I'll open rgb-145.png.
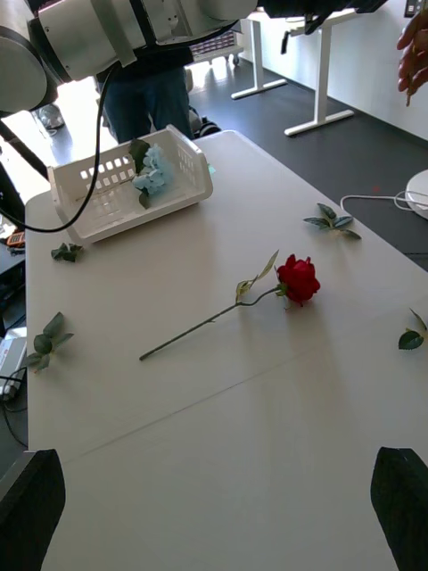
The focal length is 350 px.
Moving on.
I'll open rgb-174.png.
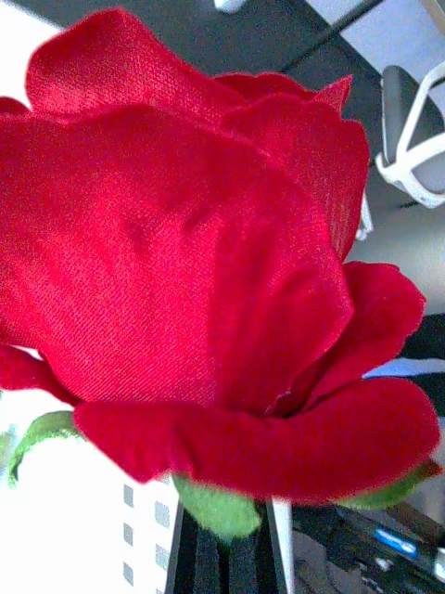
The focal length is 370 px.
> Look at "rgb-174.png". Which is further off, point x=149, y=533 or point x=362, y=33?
point x=362, y=33
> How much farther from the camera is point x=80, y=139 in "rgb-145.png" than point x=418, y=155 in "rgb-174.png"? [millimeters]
2283 mm
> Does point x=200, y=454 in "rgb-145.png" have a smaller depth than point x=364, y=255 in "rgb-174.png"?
yes
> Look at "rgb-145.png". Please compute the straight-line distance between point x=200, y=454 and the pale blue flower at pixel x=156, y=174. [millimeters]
694 mm
